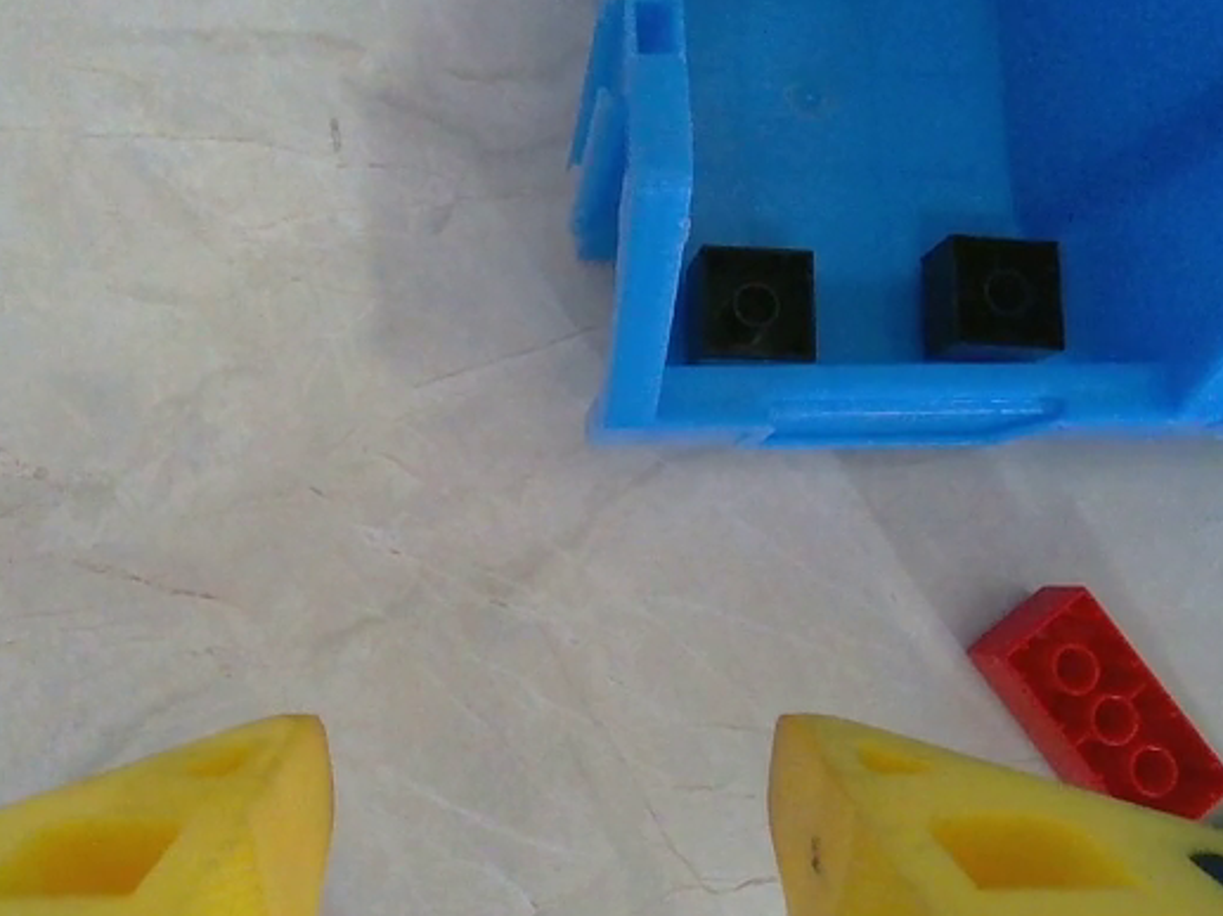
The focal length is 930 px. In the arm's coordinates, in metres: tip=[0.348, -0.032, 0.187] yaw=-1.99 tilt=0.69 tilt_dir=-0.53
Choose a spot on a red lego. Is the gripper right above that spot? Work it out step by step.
Red lego: pixel (1068, 673)
Going straight down, the gripper lands at: (494, 681)
Gap right in the picture ≈ 0.154 m
Gap up in the picture ≈ 0.001 m
Picture right, in the arm's axes = (cos(yaw), sin(yaw)) = (cos(-1.99), sin(-1.99)) = (-0.407, -0.913)
Picture up, in the arm's axes = (-sin(yaw), cos(yaw)) = (0.913, -0.407)
Move = gap right * picture right + gap up * picture up = 0.154 * (-0.407, -0.913) + 0.001 * (0.913, -0.407) = (-0.062, -0.141) m
New position = tip + move = (0.348, -0.032) + (-0.062, -0.141) = (0.286, -0.173) m
Length of the move = sqrt((-0.062)^2 + (-0.141)^2) = 0.154 m
Lined up (within 0.02 m)? 0.154 >= 0.02, so no
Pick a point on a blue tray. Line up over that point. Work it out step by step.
Blue tray: pixel (874, 50)
Going straight down, the gripper lands at: (494, 681)
Gap right in the picture ≈ 0.119 m
Gap up in the picture ≈ 0.192 m
Picture right, in the arm's axes = (cos(yaw), sin(yaw)) = (cos(-1.99), sin(-1.99)) = (-0.407, -0.913)
Picture up, in the arm's axes = (-sin(yaw), cos(yaw)) = (0.913, -0.407)
Move = gap right * picture right + gap up * picture up = 0.119 * (-0.407, -0.913) + 0.192 * (0.913, -0.407) = (0.127, -0.187) m
New position = tip + move = (0.348, -0.032) + (0.127, -0.187) = (0.475, -0.219) m
Length of the move = sqrt(0.127^2 + (-0.187)^2) = 0.226 m
Lined up before the move (within 0.02 m)? 0.226 >= 0.02, so no
